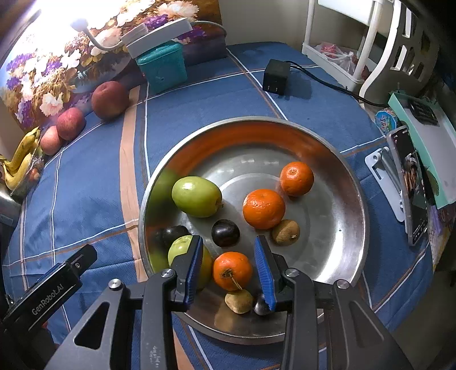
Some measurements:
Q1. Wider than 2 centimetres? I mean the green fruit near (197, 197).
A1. Yes

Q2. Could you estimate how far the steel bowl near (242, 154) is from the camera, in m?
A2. 0.204 metres

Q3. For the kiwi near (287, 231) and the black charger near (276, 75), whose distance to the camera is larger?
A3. The black charger

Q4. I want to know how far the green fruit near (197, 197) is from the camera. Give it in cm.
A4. 15.5 centimetres

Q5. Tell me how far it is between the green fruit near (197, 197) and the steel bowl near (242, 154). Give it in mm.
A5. 84 millimetres

